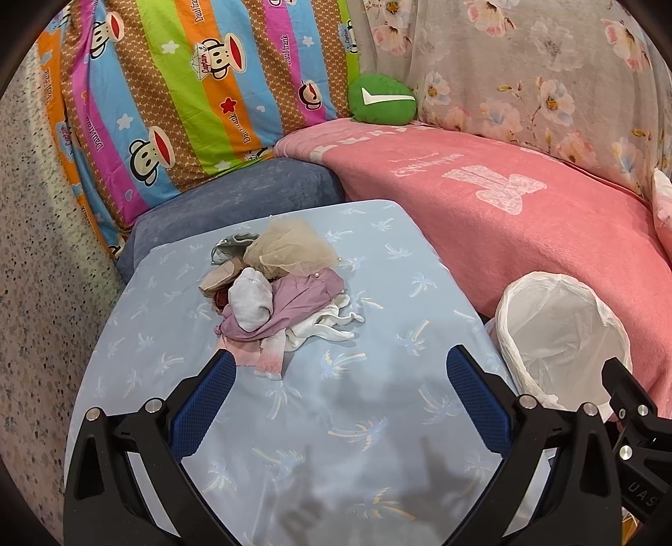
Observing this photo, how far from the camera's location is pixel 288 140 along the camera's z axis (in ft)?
3.323

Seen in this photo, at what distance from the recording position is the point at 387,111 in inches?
42.57

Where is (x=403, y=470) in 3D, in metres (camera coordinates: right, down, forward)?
(0.057, 0.181, 0.183)

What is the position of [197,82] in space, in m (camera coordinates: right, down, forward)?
(-0.531, -0.708, 0.639)

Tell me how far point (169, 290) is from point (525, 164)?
1.011 m

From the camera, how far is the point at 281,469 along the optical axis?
19.2 centimetres

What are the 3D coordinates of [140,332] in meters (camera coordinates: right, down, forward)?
(-0.357, 0.101, 0.345)

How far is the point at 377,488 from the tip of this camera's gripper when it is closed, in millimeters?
168

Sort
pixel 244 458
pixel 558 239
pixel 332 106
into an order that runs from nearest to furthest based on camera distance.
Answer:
pixel 244 458, pixel 558 239, pixel 332 106

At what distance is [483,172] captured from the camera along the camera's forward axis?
0.570 metres

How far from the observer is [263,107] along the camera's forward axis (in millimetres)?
884

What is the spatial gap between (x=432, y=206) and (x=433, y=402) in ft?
1.374

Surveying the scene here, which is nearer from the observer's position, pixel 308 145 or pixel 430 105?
pixel 308 145

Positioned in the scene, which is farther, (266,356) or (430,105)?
(430,105)

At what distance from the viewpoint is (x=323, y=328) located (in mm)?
298

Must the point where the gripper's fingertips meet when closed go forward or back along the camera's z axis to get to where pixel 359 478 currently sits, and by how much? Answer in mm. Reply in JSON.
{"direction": "forward", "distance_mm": 52}

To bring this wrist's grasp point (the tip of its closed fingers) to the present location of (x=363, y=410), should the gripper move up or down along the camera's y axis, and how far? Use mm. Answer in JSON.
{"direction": "down", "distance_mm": 104}

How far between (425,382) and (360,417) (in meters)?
0.079

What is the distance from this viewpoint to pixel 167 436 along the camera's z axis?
0.175 feet

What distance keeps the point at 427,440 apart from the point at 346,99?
141.0 cm

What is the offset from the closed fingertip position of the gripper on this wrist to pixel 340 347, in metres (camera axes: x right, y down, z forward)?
(-0.001, 0.052, 0.170)

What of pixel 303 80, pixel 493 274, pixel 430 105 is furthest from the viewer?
pixel 430 105

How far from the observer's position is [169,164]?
0.763 m

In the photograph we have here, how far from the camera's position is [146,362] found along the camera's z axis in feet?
0.974

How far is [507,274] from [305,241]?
384 millimetres

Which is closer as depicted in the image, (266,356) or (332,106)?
(266,356)

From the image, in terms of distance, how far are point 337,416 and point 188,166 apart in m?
1.018
